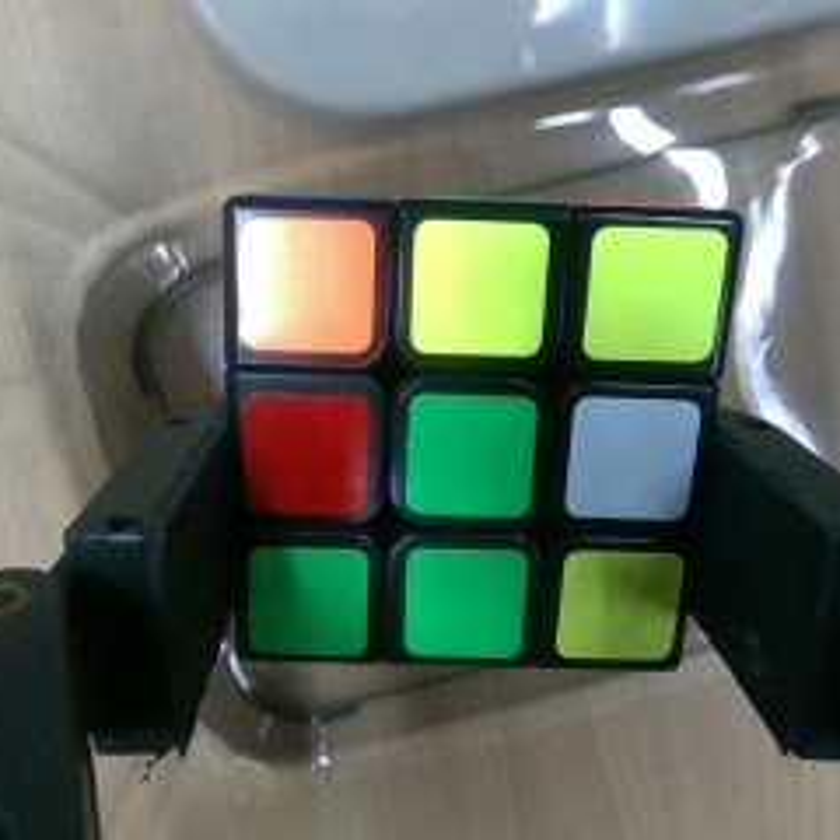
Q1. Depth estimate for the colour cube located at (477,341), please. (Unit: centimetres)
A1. 9.1 cm

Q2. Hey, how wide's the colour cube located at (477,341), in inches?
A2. 2.3 in

